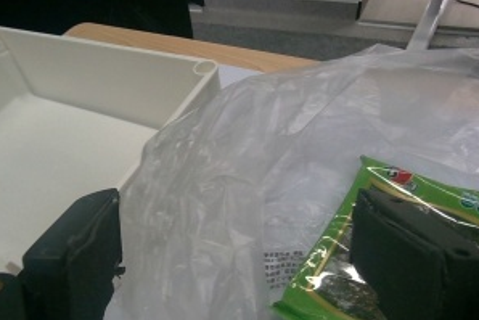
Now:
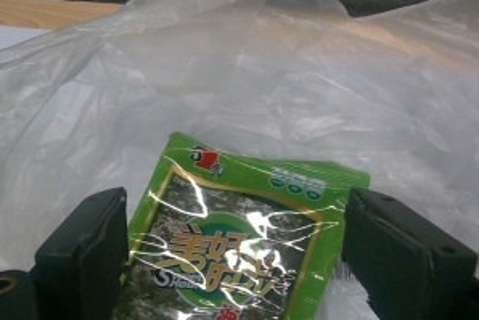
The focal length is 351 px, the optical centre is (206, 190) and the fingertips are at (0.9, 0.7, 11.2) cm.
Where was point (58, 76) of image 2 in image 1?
[333, 90]
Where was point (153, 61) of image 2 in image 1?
[373, 95]
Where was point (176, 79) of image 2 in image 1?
[378, 112]
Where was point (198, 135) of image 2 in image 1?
[383, 159]
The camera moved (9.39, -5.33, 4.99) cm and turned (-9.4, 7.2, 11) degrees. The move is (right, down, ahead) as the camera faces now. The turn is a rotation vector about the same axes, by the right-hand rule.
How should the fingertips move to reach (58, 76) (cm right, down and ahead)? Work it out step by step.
In image 1: (333, 90)
Lens distortion: small
Corrected for the turn = (333, 90) rotated by (9.4, -7.2, -11) degrees = (265, 9)
Shift in x = 265 - 58 = 207 px
Pixels from centre = 265 - 206 = 59 px
Depth = (focal length * move right - pixels from centre * move ahead) / shift = (351 * 9.39 - 59 * 4.99) / 207 = (3295.89 - 294.41) / 207 = 3001.48 / 207 = 14.5 cm
Right of the camera = (x - centre x) * depth / focal length = (58 - 206) * 14.5 / 351 = -6.1 cm
Down from the camera = (y - centre y) * depth / focal length = (76 - 190) * 14.5 / 351 = -4.7 cm
From the fingertips = (right, down, depth) - fingertips = (-6.1, -4.7, 14.5) - (0.9, 0.7, 11.2) = (-7.0, -5.4, 3.3) cm
Would closing now pinch that exact spot? no
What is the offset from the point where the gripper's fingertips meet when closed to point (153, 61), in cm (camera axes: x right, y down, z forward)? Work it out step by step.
In image 1: (373, 95)
Lens distortion: small
Corrected for the turn = (373, 95) rotated by (9.4, -7.2, -11) degrees = (304, 9)
Shift in x = 304 - 153 = 151 px
Pixels from centre = 304 - 206 = 98 px
Depth = (focal length * move right - pixels from centre * move ahead) / shift = (351 * 9.39 - 98 * 4.99) / 151 = (3295.89 - 489.02) / 151 = 2806.87 / 151 = 18.6 cm
Right of the camera = (x - centre x) * depth / focal length = (153 - 206) * 18.6 / 351 = -2.8 cm
Down from the camera = (y - centre y) * depth / focal length = (61 - 190) * 18.6 / 351 = -6.8 cm
From the fingertips = (right, down, depth) - fingertips = (-2.8, -6.8, 18.6) - (0.9, 0.7, 11.2) = (-3.7, -7.5, 7.4) cm
Would closing now pinch that exact spot? no
